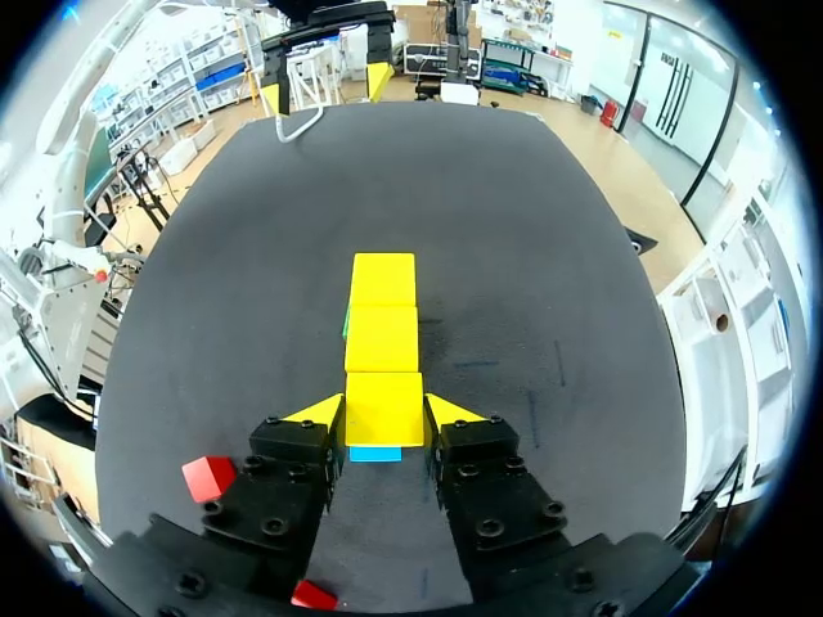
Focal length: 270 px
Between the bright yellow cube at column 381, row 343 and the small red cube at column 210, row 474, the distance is 15.8 centimeters.
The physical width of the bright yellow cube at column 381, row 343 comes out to 2.9 centimeters.
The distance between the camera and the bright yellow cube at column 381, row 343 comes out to 11.0 centimeters.
